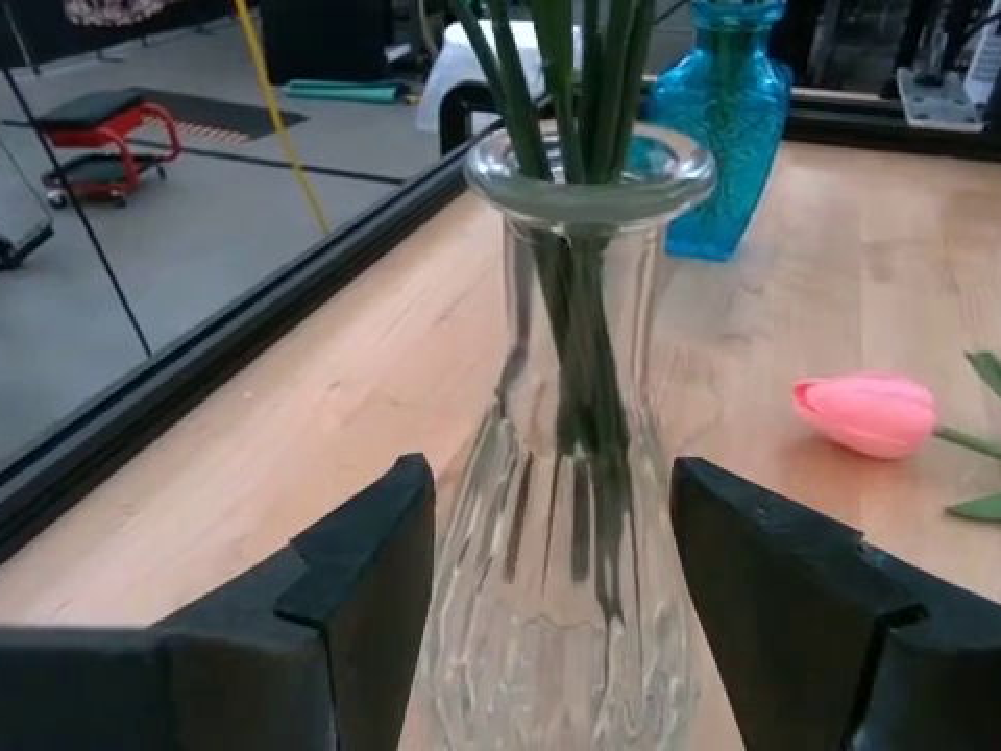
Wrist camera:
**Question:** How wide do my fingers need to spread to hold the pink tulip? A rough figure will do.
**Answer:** 3 cm

